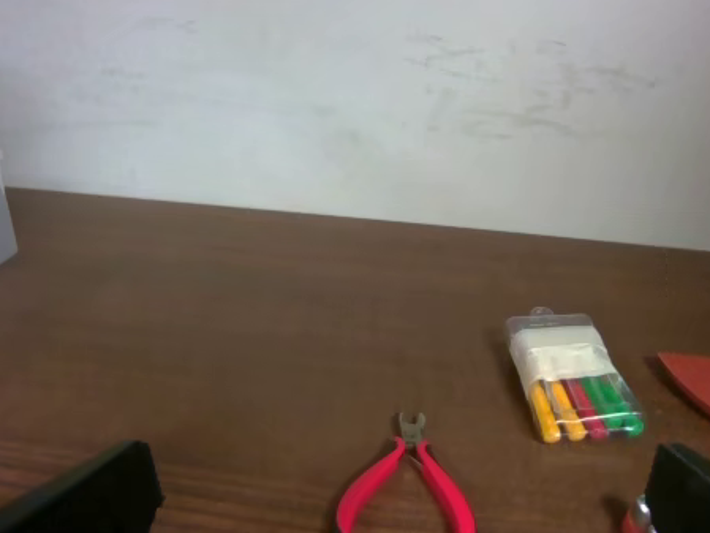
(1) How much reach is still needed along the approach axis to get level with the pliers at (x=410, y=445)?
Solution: Roughly 6.6 inches.
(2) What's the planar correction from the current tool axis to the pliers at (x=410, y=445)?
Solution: Go 0.3 inches to the right and 5.9 inches down.
